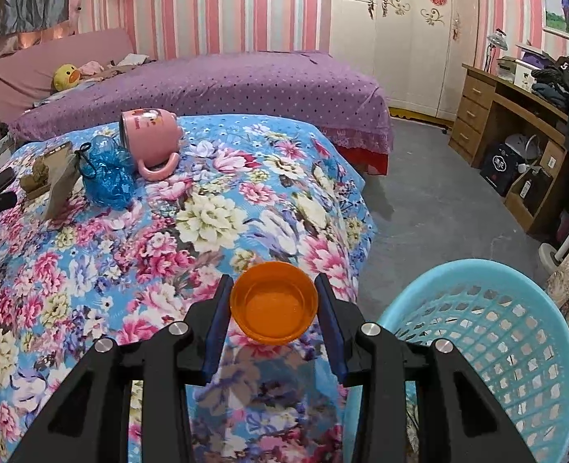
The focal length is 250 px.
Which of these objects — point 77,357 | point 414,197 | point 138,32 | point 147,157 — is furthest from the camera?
point 138,32

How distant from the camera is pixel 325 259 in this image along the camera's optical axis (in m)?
0.186

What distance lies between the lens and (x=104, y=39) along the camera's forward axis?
1.534 meters

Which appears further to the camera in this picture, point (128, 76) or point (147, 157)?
point (128, 76)

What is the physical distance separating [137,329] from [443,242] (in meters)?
1.099

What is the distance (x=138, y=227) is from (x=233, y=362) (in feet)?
0.483

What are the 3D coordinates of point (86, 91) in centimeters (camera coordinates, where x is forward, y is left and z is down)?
(101.9, 120.8, -84.9)

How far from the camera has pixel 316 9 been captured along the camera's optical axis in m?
1.889

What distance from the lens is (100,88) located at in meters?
0.986

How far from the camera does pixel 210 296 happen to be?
0.154m

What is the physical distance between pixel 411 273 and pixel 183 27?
307.3 centimetres

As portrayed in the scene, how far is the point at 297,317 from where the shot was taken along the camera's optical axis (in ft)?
0.365

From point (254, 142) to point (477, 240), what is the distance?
1.144m

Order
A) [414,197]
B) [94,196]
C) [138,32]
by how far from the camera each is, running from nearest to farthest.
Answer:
[94,196] → [414,197] → [138,32]

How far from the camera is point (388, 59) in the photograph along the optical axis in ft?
5.766

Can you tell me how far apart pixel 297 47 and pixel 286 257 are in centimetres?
284.2

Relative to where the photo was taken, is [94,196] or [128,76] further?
[128,76]

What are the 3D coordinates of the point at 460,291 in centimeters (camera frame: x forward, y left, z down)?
(18.9, -16.4, 5.7)

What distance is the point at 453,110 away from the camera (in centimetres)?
199.7

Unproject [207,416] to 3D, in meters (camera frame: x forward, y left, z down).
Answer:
(0.100, 0.038, 0.095)

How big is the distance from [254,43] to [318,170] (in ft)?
8.953

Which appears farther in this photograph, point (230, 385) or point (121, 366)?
point (230, 385)

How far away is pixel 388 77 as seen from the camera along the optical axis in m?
1.885
